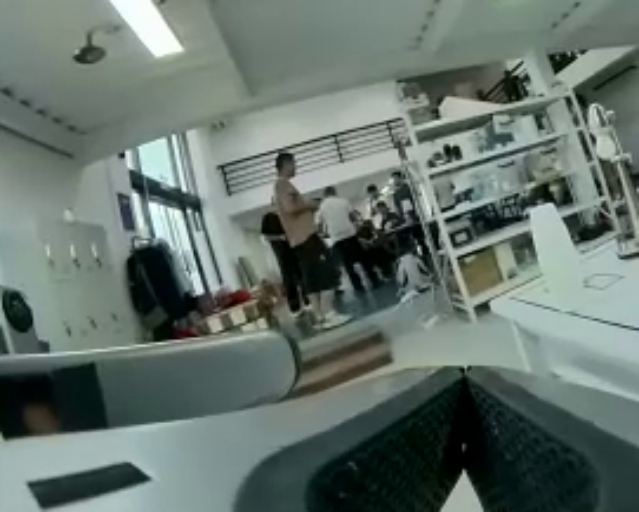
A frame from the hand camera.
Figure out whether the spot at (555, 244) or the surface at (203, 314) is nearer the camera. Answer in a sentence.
I'd say the spot at (555, 244).

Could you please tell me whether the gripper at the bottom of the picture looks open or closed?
It looks closed.

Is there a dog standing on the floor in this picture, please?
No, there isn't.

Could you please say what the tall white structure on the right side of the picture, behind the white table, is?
It is a white shelving unit with various items on its shelves.

